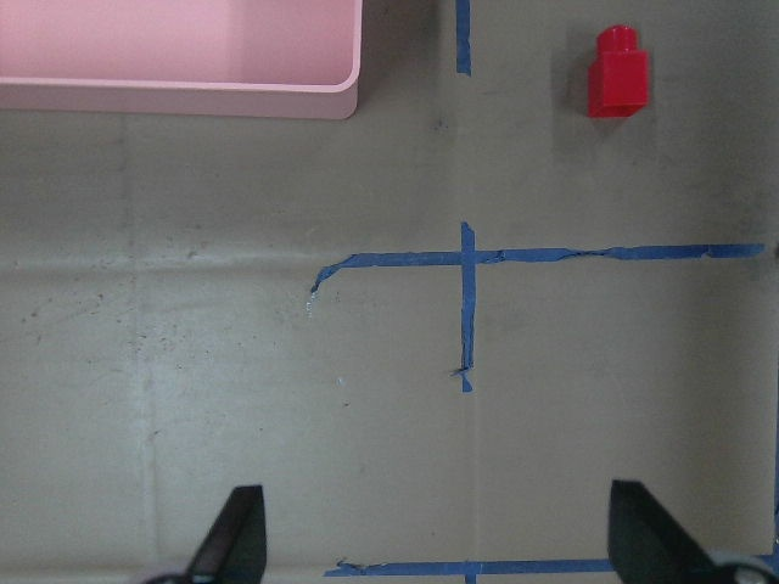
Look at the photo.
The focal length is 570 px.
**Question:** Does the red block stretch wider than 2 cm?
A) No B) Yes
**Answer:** B

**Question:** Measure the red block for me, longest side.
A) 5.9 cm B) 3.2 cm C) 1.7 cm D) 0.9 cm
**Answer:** A

